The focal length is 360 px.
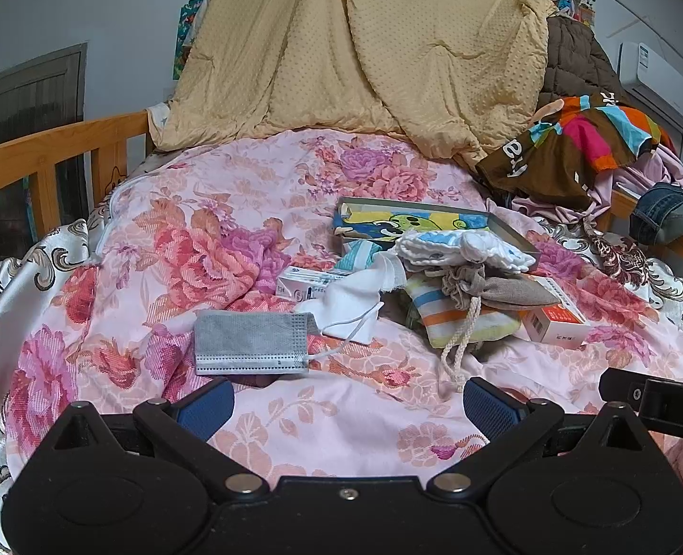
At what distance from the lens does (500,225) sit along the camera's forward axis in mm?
730

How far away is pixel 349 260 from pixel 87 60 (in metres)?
1.620

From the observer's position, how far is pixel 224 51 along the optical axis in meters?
1.011

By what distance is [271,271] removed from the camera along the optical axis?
478 mm

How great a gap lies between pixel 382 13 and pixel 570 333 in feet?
3.892

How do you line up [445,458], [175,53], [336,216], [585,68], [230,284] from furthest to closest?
1. [175,53]
2. [585,68]
3. [336,216]
4. [230,284]
5. [445,458]

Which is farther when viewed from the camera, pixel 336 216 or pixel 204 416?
pixel 336 216

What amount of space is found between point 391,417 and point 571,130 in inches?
33.39

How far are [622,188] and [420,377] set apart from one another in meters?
0.757

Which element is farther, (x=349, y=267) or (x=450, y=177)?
(x=450, y=177)

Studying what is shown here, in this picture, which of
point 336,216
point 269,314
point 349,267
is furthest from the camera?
point 336,216

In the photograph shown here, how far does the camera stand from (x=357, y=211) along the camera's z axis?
0.764 m

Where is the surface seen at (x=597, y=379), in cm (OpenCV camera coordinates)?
(30.3, 11.7, 32.8)

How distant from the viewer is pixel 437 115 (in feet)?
3.240

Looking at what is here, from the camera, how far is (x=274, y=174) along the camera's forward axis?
2.481 feet

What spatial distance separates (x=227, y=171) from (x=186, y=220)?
25.7 centimetres

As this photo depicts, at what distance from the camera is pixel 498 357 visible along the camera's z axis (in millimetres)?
368

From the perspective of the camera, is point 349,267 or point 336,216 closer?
point 349,267

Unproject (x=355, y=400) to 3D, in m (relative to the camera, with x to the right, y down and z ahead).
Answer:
(0.010, 0.088, 0.243)

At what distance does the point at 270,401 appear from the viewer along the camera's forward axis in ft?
0.765

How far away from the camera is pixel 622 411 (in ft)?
0.238

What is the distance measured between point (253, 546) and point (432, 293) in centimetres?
33.3

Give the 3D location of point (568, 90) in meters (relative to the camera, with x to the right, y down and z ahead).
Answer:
(0.672, -0.573, 0.799)
